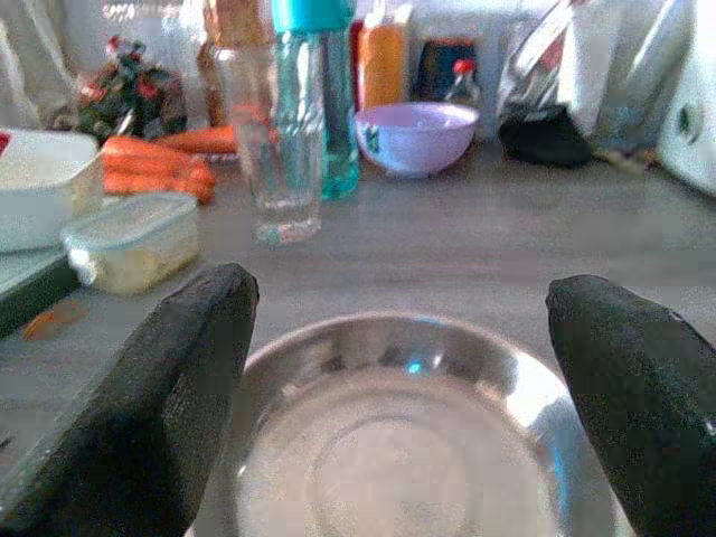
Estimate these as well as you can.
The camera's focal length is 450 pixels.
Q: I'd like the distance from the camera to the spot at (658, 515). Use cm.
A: 6.5 centimeters
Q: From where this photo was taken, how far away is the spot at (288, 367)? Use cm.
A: 22.8 centimeters
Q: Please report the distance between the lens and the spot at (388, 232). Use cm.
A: 40.5 centimeters
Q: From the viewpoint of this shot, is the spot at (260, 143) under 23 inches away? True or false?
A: true
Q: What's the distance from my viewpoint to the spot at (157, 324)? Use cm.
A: 6.9 centimeters
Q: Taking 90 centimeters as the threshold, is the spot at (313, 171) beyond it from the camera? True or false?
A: false
